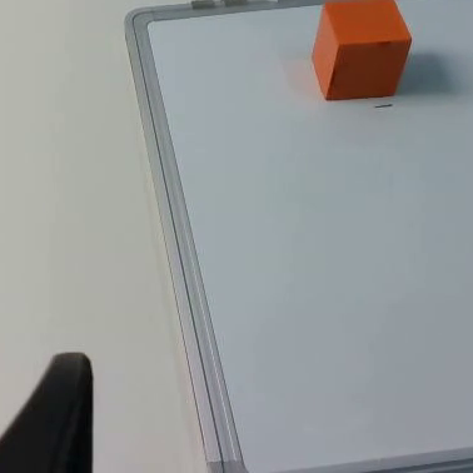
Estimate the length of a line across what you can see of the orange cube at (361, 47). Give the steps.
Real size ≈ 6.9 cm
Endpoints: (313, 51), (409, 45)
Apparent size = √((409 - 313)² + (51 - 45)²) = 96 px
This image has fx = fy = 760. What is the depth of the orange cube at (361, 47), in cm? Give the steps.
Distance = focal length × real size / apparent size = 760 × 6.9 / 96 = 54.6 cm
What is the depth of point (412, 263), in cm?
45.5
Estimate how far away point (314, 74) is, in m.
0.569
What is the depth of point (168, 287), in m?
0.450
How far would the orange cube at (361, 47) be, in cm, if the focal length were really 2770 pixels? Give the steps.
Distance = focal length × real size / apparent size = 2770 × 6.9 / 96 = 199.1 cm
